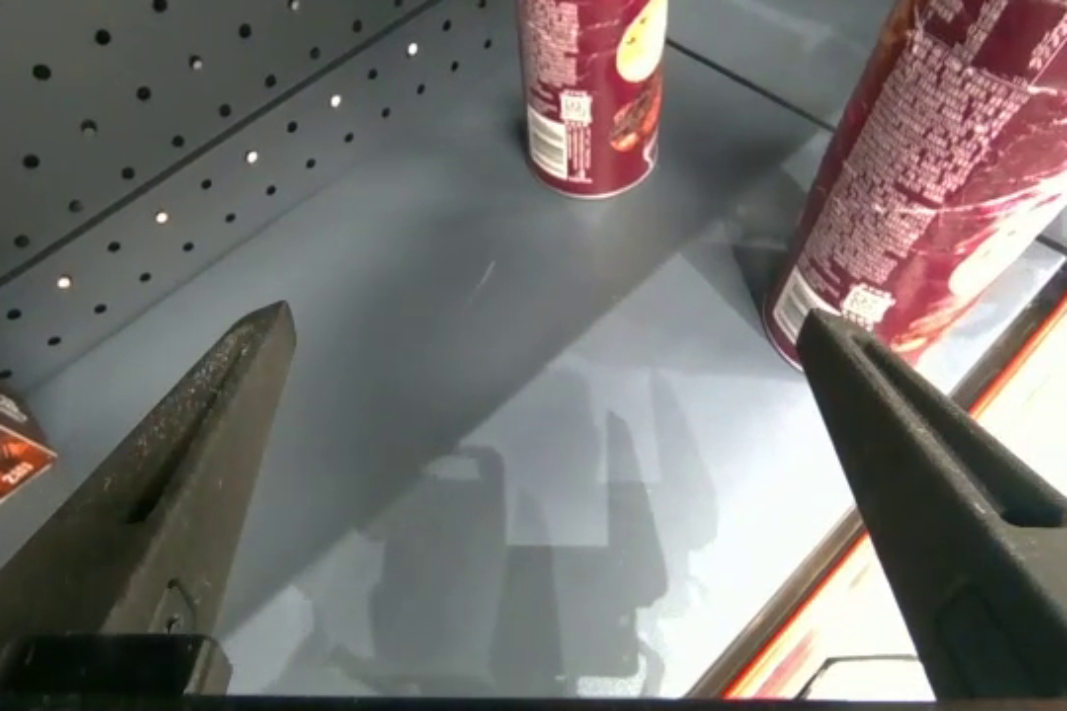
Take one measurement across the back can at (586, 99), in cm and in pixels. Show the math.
Physical size ≈ 6.1 cm
Endpoints: (524, 99), (662, 99)
Size in pixels = 662 − 524 = 138 px
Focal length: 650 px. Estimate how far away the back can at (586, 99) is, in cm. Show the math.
Depth = focal length × physical size ÷ size in pixels = 650 × 6.1 ÷ 138 = 28.7 cm
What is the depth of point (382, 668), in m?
0.228
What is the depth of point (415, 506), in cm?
25.6
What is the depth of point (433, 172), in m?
0.341
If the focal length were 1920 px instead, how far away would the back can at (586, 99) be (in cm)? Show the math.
Depth = focal length × physical size ÷ size in pixels = 1920 × 6.1 ÷ 138 = 84.9 cm
